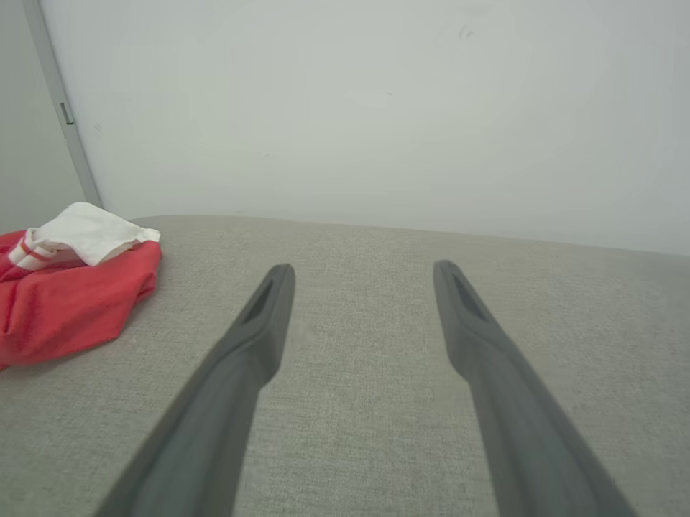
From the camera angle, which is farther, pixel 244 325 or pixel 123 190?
pixel 123 190

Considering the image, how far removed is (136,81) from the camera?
601 mm

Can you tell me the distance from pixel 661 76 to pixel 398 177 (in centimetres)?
44.4

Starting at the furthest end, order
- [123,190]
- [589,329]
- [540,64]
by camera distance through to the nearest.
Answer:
[123,190]
[540,64]
[589,329]

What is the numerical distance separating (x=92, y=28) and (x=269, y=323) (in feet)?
2.384

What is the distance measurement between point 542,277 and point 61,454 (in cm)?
41.5

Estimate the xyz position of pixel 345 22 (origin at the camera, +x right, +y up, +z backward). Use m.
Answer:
(-0.001, 0.354, -0.512)

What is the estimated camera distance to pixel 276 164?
2.086 ft

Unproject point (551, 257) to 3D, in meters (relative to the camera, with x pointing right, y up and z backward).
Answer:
(0.252, 0.001, -0.407)

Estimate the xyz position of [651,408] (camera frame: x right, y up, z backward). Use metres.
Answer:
(0.213, -0.106, -0.220)

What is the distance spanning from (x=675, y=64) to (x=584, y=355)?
53.1 cm

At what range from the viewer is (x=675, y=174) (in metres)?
0.535

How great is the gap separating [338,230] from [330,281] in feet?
0.437

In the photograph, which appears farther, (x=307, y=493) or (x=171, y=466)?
(x=307, y=493)

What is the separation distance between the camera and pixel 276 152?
0.625m

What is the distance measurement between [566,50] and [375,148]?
330mm

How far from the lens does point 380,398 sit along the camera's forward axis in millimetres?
235

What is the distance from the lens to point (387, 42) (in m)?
0.516

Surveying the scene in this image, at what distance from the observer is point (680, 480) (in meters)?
0.181

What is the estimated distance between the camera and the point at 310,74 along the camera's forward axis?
0.554 meters

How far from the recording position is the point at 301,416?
0.225 m

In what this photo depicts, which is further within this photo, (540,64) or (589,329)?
(540,64)

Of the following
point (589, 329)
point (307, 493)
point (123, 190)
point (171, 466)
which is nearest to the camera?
point (171, 466)
